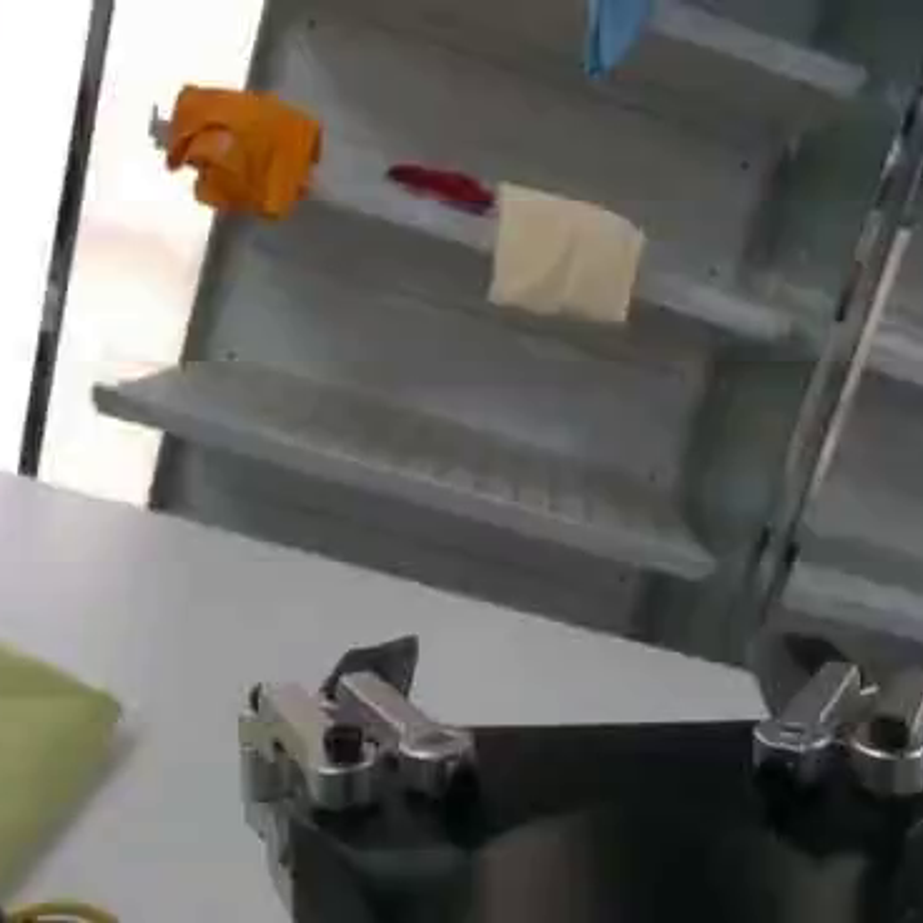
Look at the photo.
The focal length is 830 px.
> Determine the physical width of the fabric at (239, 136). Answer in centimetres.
19.4 cm
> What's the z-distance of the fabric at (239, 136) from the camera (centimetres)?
106.4 cm
